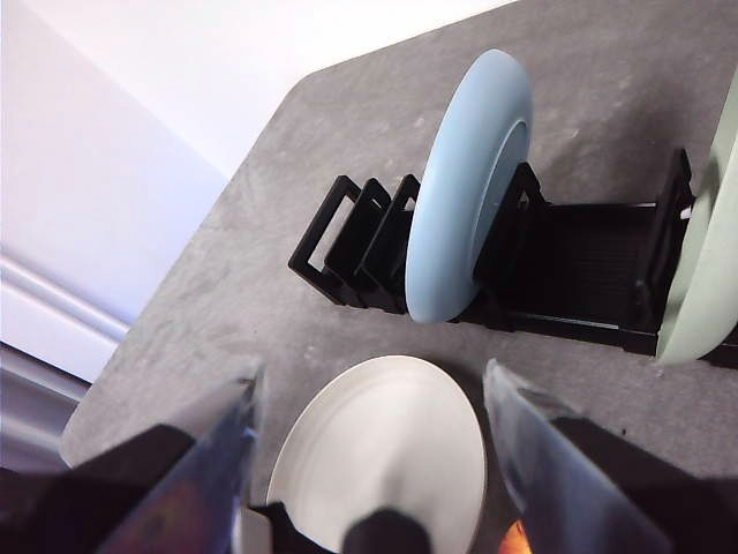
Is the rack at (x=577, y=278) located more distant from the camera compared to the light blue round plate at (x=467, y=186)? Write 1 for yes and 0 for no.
1
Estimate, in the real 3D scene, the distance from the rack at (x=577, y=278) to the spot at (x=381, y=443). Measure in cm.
I get 20.5 centimetres.
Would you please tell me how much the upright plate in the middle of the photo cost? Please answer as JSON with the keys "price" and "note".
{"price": null, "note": "I'm sorry, but the price can't be told from the photo."}
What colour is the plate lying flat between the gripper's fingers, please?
The plate lying between the gripper's fingers is white.
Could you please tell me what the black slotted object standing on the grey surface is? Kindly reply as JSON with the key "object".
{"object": "dish rack"}
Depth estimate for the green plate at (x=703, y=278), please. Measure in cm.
Somewhere near 20.6 centimetres.
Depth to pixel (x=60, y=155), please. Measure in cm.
About 130.5 centimetres.
